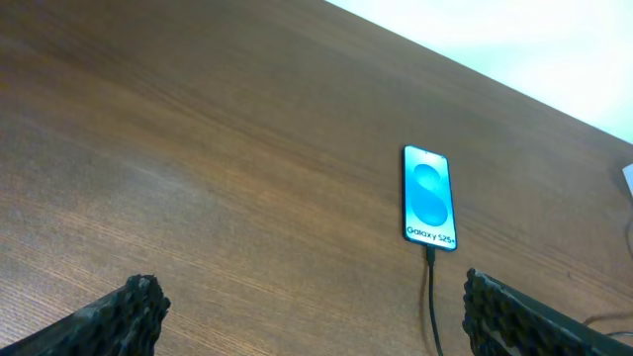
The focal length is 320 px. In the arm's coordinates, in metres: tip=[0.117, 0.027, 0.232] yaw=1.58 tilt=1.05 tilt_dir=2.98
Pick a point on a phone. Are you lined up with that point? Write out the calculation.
Phone: pixel (429, 214)
Spot straight below the gripper: (238, 353)
Error right in the image ~ 0.232 m
Error up in the image ~ 0.173 m
Image right, in the arm's axes = (cos(yaw), sin(yaw)) = (cos(1.58), sin(1.58)) = (-0.009, 1.000)
Image up, in the arm's axes = (-sin(yaw), cos(yaw)) = (-1.000, -0.009)
Move = error right * image right + error up * image up = 0.232 * (-0.009, 1.000) + 0.173 * (-1.000, -0.009) = (-0.175, 0.230) m
New position = tip + move = (0.117, 0.027) + (-0.175, 0.230) = (-0.058, 0.257) m
Length of the move = sqrt((-0.175)**2 + 0.230**2) = 0.289 m
Lined up (within 0.02 m)? 0.289 >= 0.02, so no
